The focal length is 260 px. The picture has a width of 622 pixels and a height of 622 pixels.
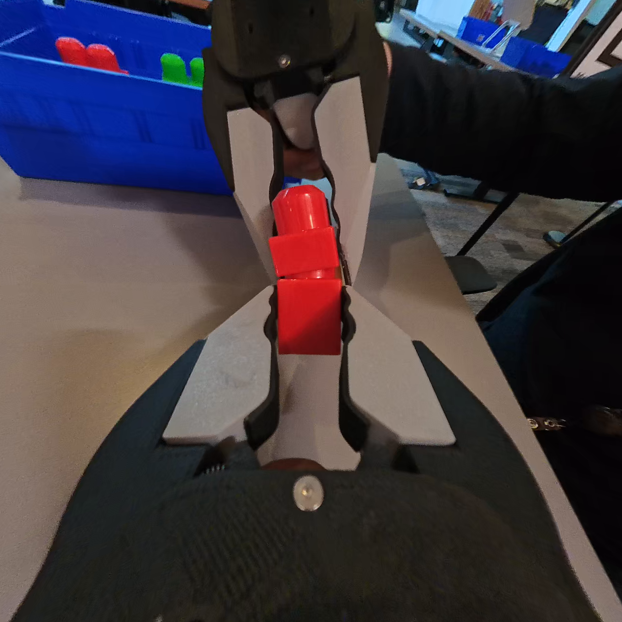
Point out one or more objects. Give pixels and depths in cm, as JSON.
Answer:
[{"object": "blue plastic bin", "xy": [102, 134], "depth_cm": 23.6}, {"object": "red double-stud block", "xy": [87, 57], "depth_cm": 28.5}, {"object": "green double-stud block", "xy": [181, 68], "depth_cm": 31.1}, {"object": "grey table", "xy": [102, 302], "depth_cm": 20.1}]

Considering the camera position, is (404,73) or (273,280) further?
(404,73)

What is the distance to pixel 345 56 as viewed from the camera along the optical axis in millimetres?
127

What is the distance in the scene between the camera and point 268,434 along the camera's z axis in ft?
0.250

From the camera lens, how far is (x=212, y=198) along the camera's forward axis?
29.9cm

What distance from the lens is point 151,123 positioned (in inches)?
9.09

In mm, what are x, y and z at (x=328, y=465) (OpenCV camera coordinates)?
(11, 98, 166)

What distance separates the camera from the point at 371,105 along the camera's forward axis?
0.420ft

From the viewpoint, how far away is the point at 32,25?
0.286 m

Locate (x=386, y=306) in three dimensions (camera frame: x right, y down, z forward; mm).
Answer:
(73, -4, 252)

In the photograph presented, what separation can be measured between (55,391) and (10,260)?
12.9 cm

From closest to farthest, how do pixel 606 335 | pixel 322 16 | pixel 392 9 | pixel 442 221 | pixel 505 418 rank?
1. pixel 322 16
2. pixel 505 418
3. pixel 606 335
4. pixel 442 221
5. pixel 392 9

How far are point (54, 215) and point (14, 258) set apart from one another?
56 millimetres

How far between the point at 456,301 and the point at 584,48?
0.834m

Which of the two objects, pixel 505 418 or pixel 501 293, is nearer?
pixel 505 418

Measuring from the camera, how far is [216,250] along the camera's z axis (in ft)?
0.833

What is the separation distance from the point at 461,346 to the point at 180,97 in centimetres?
32.4

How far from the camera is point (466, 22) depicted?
1895mm
